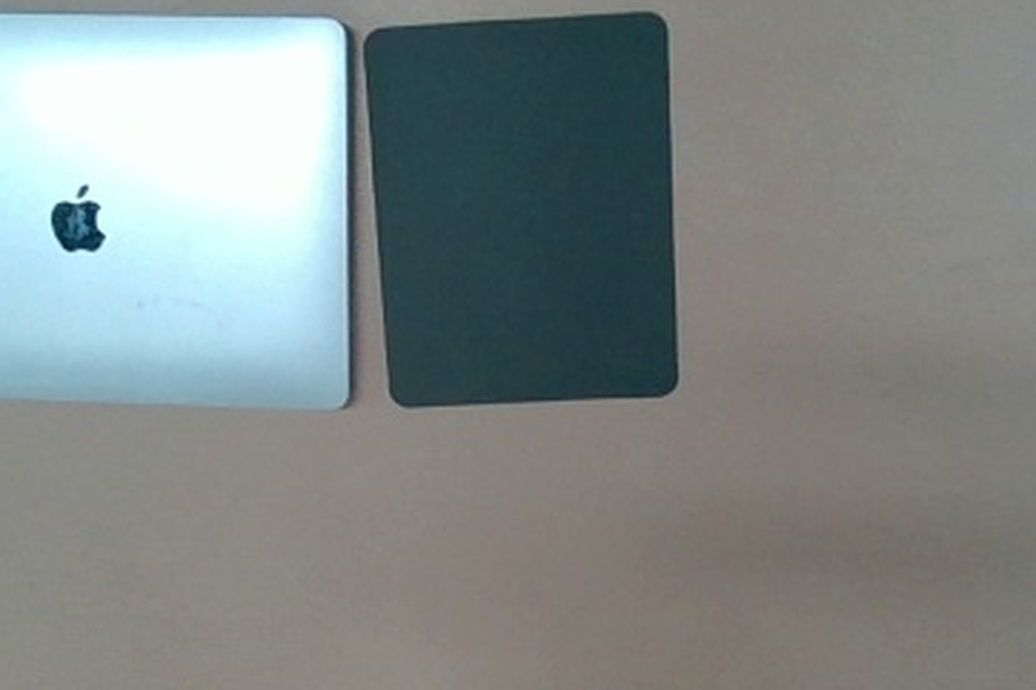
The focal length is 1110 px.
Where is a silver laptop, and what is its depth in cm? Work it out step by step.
Position in the image: (90, 210)
Opposite edges: (68, 399), (74, 15)
Size in the image = sqrt((74 - 68)^2 + (399 - 15)^2) = 384 px
True size ≈ 21.0 cm
Depth = focal length * true size / size in the image = 1110 * 21.0 / 384 = 60.7 cm
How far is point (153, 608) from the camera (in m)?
0.656
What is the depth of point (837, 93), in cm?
59.5
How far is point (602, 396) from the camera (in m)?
0.628
